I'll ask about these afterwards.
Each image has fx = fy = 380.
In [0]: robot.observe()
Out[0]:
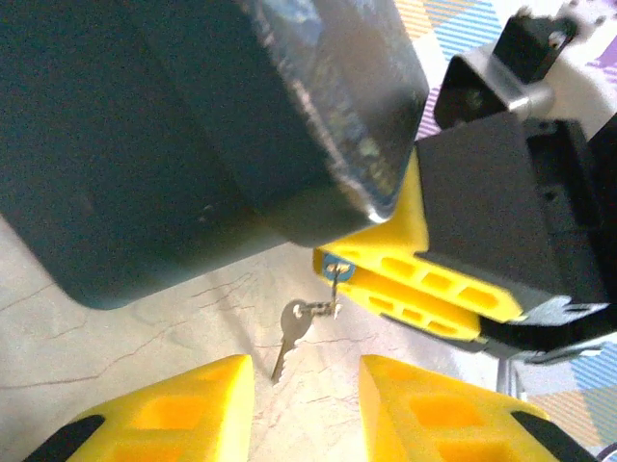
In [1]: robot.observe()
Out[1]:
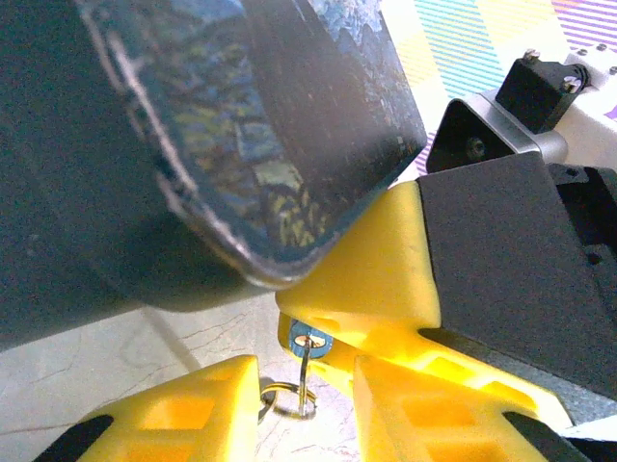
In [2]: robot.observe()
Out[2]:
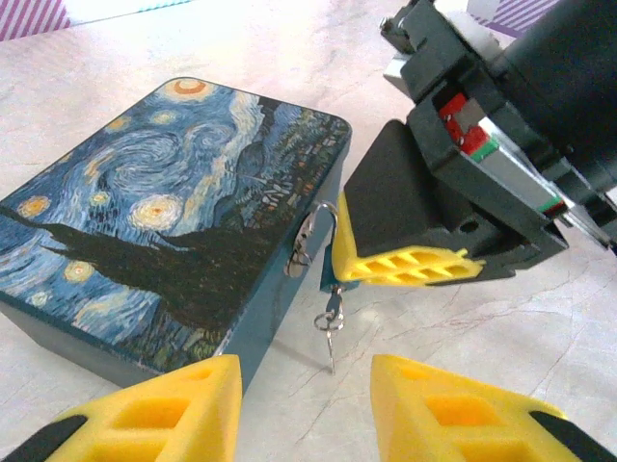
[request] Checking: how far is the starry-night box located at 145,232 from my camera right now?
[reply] 165 millimeters
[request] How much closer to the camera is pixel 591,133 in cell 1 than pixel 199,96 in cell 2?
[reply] 114 millimeters
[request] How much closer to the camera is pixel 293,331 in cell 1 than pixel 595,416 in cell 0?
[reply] 464 millimeters
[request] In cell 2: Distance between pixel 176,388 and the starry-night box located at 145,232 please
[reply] 106 millimeters
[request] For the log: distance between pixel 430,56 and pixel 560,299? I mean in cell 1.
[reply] 686 millimeters
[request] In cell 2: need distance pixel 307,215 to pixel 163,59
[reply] 353 millimeters
